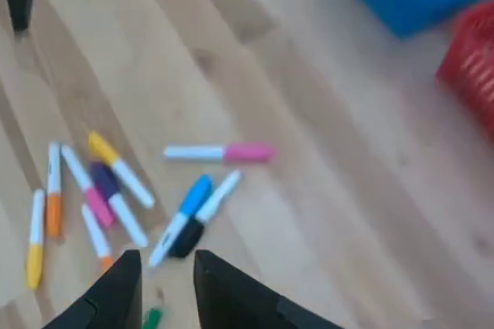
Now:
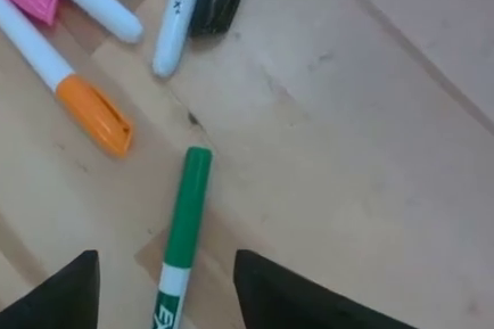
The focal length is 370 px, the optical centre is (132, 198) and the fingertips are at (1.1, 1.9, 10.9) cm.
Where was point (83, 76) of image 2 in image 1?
[115, 256]
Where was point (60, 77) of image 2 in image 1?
[104, 254]
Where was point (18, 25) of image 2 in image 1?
[93, 224]
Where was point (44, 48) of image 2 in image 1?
[101, 238]
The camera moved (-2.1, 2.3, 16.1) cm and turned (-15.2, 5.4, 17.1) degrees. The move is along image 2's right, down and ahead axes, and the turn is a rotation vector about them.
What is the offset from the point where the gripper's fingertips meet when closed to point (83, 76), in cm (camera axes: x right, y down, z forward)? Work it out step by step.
Same point in image 1: (115, 256)
Lens distortion: small
With the camera's turn undone = (115, 256) rotated by (15.2, -5.4, -17.1) degrees = (84, 166)
Parallax in y = 166 - 76 = 90 px
Pixels from centre = 166 - 198 = -32 px
Depth = (focal length * move down - pixels from centre * move ahead) / parallax = (370 * 2.3 - (-32) * 16.1) / 90 = (851 - (-515.2)) / 90 = 1366.2 / 90 = 15.2 cm
Right of the camera = (x - centre x) * depth / focal length = (83 - 132) * 15.2 / 370 = -2.0 cm
Down from the camera = (y - centre y) * depth / focal length = (76 - 198) * 15.2 / 370 = -5.0 cm
Offset = (right, down, depth) - fingertips = (-2.0, -5.0, 15.2) - (1.1, 1.9, 10.9) = (-3.1, -6.9, 4.3) cm
Between the fingers? no
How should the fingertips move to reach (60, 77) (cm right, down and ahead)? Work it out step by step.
Same point in image 1: (104, 254)
Lens distortion: small
With the camera's turn undone = (104, 254) rotated by (15.2, -5.4, -17.1) degrees = (72, 168)
Parallax in y = 168 - 77 = 91 px
Pixels from centre = 168 - 198 = -30 px
Depth = (focal length * move down - pixels from centre * move ahead) / parallax = (370 * 2.3 - (-30) * 16.1) / 91 = (851 - (-483)) / 91 = 1334 / 91 = 14.7 cm
Right of the camera = (x - centre x) * depth / focal length = (60 - 132) * 14.7 / 370 = -2.9 cm
Down from the camera = (y - centre y) * depth / focal length = (77 - 198) * 14.7 / 370 = -4.8 cm
Offset = (right, down, depth) - fingertips = (-2.9, -4.8, 14.7) - (1.1, 1.9, 10.9) = (-4.0, -6.7, 3.8) cm
Between the fingers? no
